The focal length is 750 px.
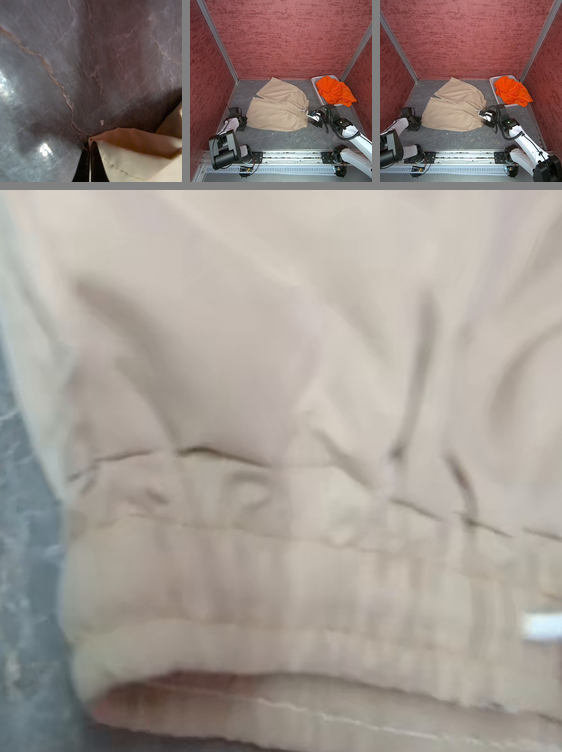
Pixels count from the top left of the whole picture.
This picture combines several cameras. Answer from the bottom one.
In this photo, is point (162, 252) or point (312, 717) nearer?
point (162, 252)

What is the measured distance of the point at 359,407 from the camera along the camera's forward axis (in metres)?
0.188

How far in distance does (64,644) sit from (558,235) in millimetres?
173

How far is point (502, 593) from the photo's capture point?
21.0 centimetres

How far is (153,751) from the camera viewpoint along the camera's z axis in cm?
17.9

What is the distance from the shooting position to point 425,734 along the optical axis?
22.4cm

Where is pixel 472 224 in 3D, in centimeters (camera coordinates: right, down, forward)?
(4.8, -6.2, 21.7)

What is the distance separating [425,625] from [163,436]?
7.7 centimetres

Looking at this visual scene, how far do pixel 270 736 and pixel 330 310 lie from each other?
0.098 meters

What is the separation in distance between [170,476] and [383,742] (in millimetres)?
95

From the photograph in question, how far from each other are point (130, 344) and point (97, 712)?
7.8cm

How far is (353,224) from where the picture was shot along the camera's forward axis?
19.7 cm

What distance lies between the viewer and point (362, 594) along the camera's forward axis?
188 millimetres

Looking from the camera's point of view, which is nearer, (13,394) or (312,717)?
(13,394)

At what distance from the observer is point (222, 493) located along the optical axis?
0.558 ft

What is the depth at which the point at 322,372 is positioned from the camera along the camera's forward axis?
0.185 meters

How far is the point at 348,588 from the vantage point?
185 mm

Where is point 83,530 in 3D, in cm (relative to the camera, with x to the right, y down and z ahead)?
(-4.1, 1.2, 15.4)

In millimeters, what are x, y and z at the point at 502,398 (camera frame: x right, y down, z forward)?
(52, -19, 212)

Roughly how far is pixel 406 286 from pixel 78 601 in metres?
0.109
